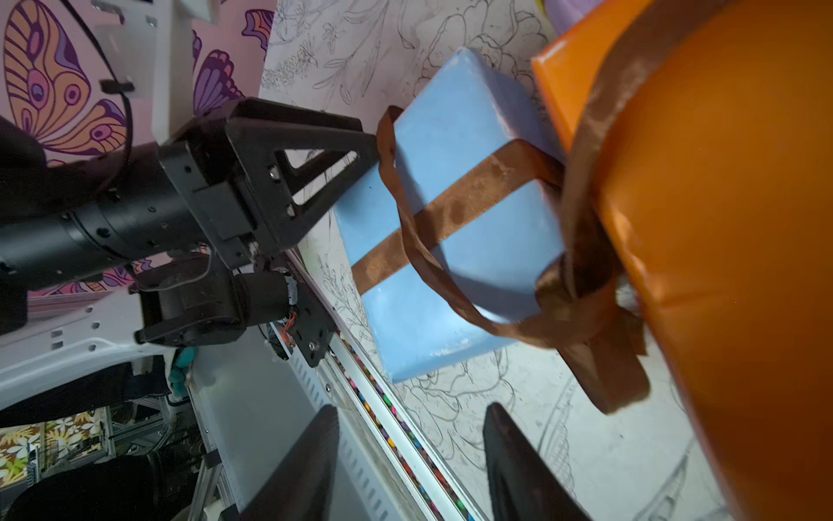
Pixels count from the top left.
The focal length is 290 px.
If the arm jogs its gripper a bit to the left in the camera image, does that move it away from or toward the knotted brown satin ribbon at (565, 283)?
Away from.

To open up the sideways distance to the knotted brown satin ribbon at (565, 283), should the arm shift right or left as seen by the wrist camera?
Left.

